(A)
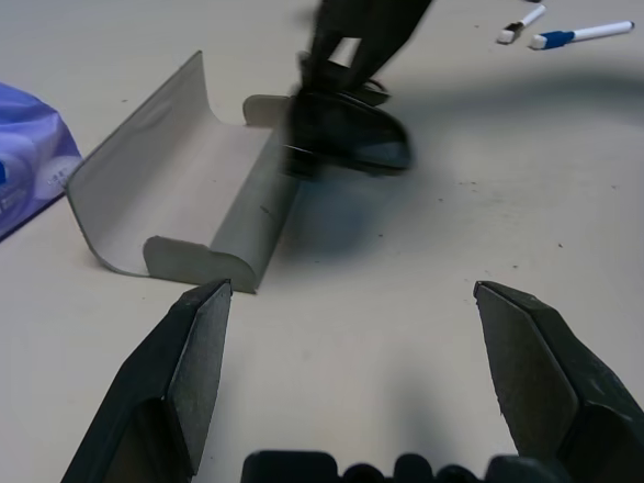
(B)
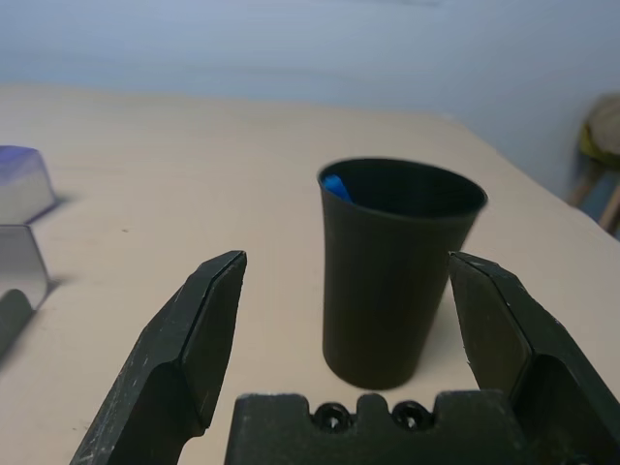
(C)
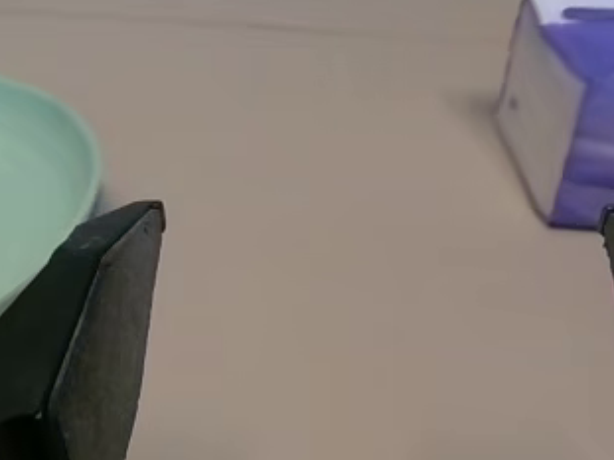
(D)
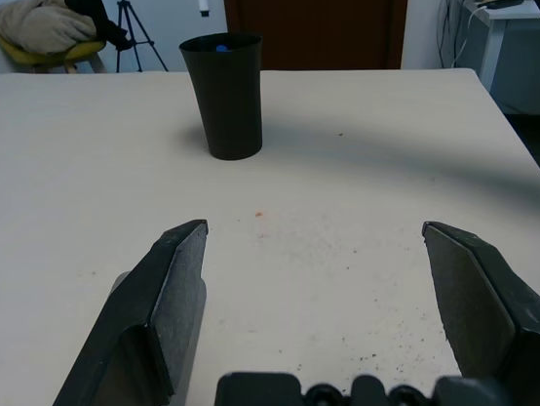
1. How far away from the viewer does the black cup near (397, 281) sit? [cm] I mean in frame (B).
17.2 cm from the camera.
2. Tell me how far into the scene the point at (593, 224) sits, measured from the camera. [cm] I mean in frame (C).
27.3 cm from the camera.
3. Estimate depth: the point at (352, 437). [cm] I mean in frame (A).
Its depth is about 14.9 cm.
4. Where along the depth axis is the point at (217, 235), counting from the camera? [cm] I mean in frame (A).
19.2 cm from the camera.
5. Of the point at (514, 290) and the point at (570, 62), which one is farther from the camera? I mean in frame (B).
The point at (570, 62), it's more distant.
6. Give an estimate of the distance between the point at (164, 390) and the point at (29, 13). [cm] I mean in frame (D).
It's about 166.7 cm.
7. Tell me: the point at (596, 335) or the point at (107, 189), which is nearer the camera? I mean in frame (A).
That would be the point at (596, 335).
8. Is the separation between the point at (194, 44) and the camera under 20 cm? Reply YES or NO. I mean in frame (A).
NO
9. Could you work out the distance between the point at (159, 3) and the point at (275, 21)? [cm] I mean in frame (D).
It's about 67.2 cm.
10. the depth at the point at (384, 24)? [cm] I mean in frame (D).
Depth: 183.5 cm.
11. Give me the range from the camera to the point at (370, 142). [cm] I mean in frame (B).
Depth: 69.6 cm.
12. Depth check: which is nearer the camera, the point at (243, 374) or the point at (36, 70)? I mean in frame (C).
The point at (243, 374) is in front.
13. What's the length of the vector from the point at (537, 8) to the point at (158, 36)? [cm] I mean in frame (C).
Close to 21.0 cm.
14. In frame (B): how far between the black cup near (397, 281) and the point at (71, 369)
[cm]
Estimated: 18.3 cm.
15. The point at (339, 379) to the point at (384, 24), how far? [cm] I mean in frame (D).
Roughly 197.4 cm in a straight line.
